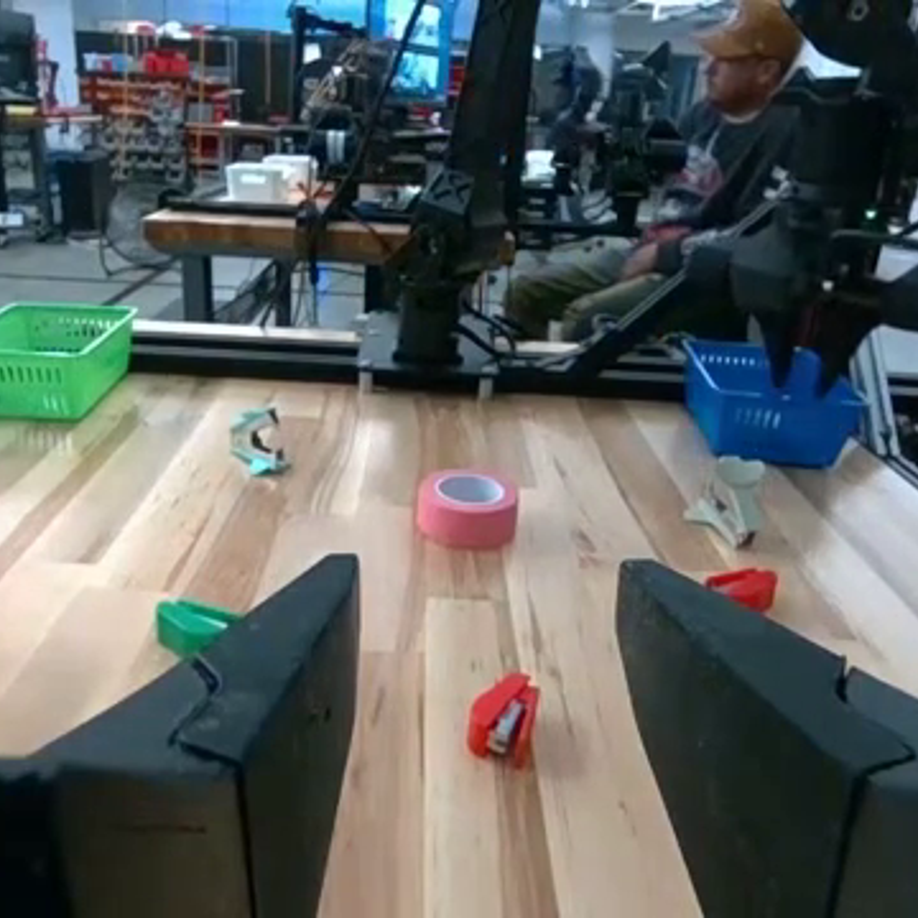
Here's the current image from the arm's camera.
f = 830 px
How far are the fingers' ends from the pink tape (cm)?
40 cm.
